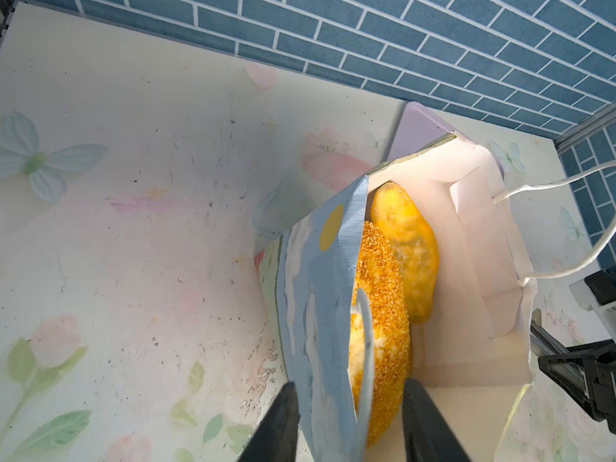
how far left or right do the fingers have to go to be in line with the paper bag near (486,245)
(A) 107 mm to the right
(B) 107 mm to the left
A

tcp to the paper bag along the approach axis, how far
(A) 264 mm
(B) 135 mm
B

